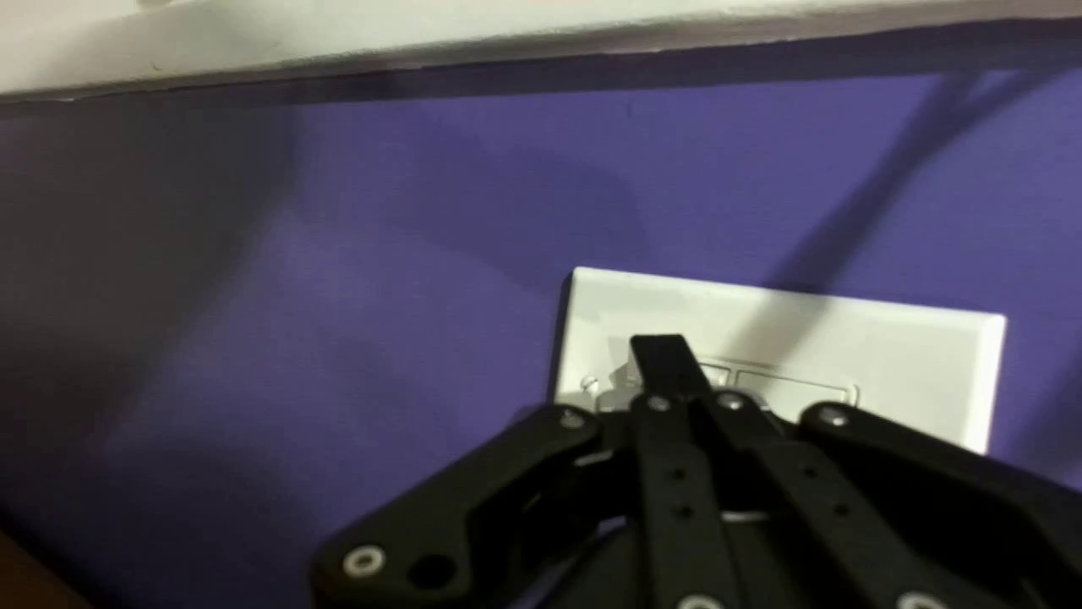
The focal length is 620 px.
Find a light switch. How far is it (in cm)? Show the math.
Location: (896, 347)
Opposite edges: (557, 335), (996, 385)
Size in pixels = sqrt((996 - 557)^2 + (385 - 335)^2) = 442 px
Physical size ≈ 12.6 cm
Distance = focal length * physical size / size in pixels = 620 * 12.6 / 442 = 17.7 cm
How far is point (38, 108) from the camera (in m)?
0.45
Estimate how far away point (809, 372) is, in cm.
17.6
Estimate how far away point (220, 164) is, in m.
0.33
